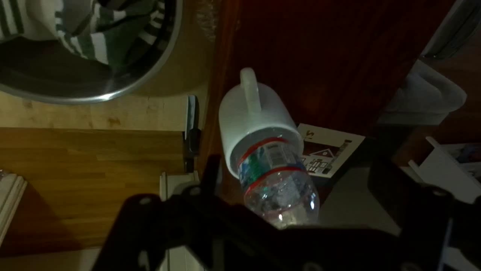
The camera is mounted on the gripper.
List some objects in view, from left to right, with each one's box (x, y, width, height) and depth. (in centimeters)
1. metal bowl: [0, 0, 182, 104], 33.6 cm
2. green striped cloth: [0, 0, 165, 68], 28.8 cm
3. white mug: [219, 68, 84, 110], 26.6 cm
4. clear plastic bottle: [231, 128, 88, 100], 22.4 cm
5. white printed card: [298, 123, 67, 55], 44.9 cm

